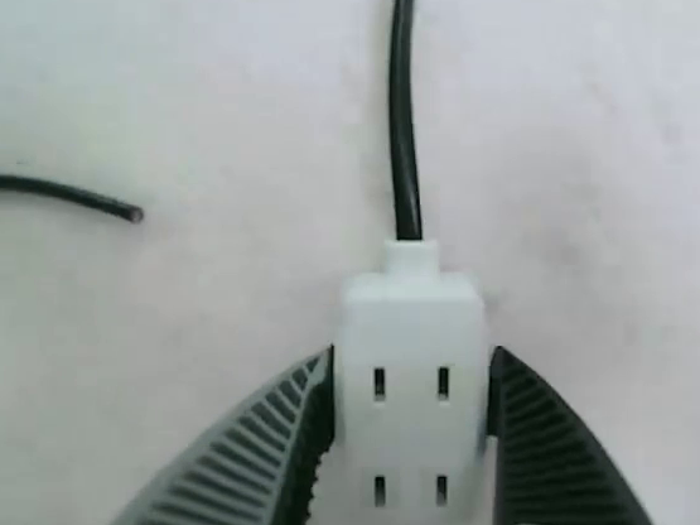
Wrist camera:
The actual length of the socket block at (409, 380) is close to 2 inches.
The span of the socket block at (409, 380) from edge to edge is 1 inch.
